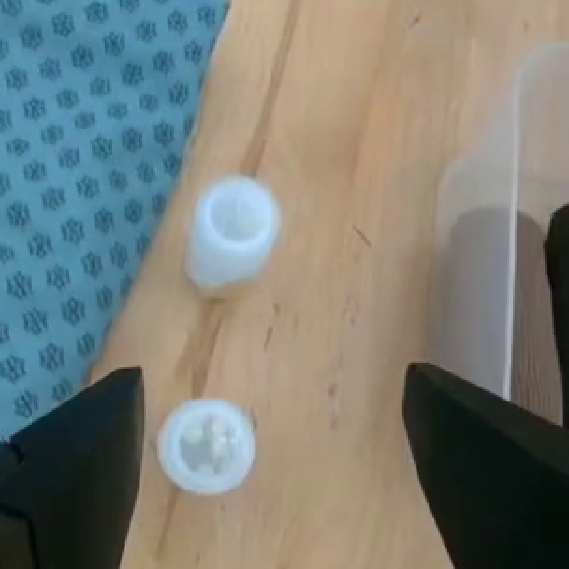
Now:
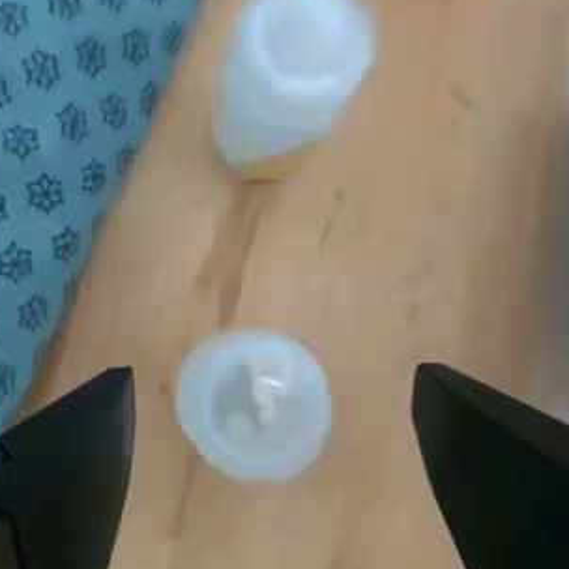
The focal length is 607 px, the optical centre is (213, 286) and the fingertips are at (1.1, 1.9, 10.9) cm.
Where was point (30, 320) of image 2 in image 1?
[60, 395]
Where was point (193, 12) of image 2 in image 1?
[173, 184]
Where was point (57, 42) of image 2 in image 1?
[82, 212]
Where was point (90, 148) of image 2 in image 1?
[103, 280]
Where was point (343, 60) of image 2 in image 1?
[265, 228]
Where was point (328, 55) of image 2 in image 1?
[255, 225]
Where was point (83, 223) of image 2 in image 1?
[97, 329]
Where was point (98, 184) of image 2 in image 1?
[108, 303]
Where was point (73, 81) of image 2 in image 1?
[93, 236]
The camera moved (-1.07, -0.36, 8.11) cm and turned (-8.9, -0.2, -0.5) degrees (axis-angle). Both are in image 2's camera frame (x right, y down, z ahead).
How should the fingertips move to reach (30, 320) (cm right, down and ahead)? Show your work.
Same point in image 1: (60, 395)
Lens distortion: small
Without the rotation = (60, 395) rotated by (8.9, 0.2, 0.5) degrees = (64, 298)
Shift in x = 64 - 30 = 34 px
Pixels from centre = 64 - 213 = -149 px
Depth = (focal length · move right - pixels from centre · move ahead) / shift = (607 · (-1.07) - (-149) · 8.11) / 34 = (-649.49 - (-1208.39)) / 34 = 558.9 / 34 = 16.4 cm
Right of the camera = (x - centre x) · depth / focal length = (30 - 213) · 16.4 / 607 = -4.9 cm
Down from the camera = (y - centre y) · depth / focal length = (320 - 286) · 16.4 / 607 = 0.9 cm
Offset = (right, down, depth) - fingertips = (-4.9, 0.9, 16.4) - (1.1, 1.9, 10.9) = (-6.0, -1.0, 5.5) cm
If I closed now, would that point be between the fingertips? no
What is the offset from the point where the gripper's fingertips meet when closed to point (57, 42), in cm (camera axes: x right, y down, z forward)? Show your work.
Same point in image 1: (82, 212)
Lens distortion: small
Without the rotation = (82, 212) rotated by (8.9, 0.2, 0.5) degrees = (81, 113)
Shift in y = 113 - 42 = 71 px
Pixels from centre = 113 - 286 = -173 px
Depth = (focal length · move down - pixels from centre · move ahead) / shift = (607 · (-0.36) - (-173) · 8.11) / 71 = (-218.52 - (-1403.03)) / 71 = 1184.51 / 71 = 16.7 cm
Right of the camera = (x - centre x) · depth / focal length = (57 - 213) · 16.7 / 607 = -4.3 cm
Down from the camera = (y - centre y) · depth / focal length = (42 - 286) · 16.7 / 607 = -6.7 cm
Offset = (right, down, depth) - fingertips = (-4.3, -6.7, 16.7) - (1.1, 1.9, 10.9) = (-5.4, -8.6, 5.8) cm
If I closed now, would that point be between the fingertips? no
